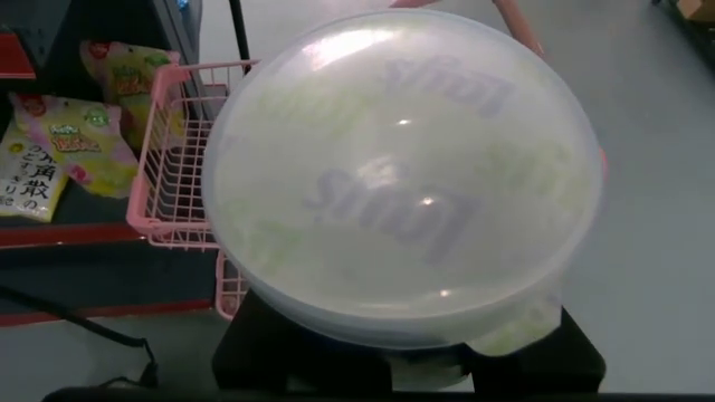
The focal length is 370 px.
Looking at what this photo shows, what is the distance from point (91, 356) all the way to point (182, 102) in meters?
0.834

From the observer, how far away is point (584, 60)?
78.99 inches

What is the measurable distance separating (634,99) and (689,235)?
77.0 centimetres

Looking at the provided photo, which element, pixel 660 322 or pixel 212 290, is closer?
pixel 212 290

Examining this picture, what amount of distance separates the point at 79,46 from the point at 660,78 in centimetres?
258.4

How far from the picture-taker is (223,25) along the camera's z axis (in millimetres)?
1704

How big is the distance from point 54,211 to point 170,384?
604 millimetres

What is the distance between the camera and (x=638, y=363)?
1.262m

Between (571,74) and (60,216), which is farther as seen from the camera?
(571,74)

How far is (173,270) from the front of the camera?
1.041 meters

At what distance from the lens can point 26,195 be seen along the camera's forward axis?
68.1 centimetres

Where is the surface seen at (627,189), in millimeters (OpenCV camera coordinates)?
(1210, -67, 1626)

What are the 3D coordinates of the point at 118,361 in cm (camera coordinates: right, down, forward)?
(-67.3, 44.8, 104.9)

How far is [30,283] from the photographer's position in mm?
992

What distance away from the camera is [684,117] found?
1894 millimetres

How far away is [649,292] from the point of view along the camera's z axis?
4.591 feet

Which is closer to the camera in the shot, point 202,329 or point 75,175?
point 75,175
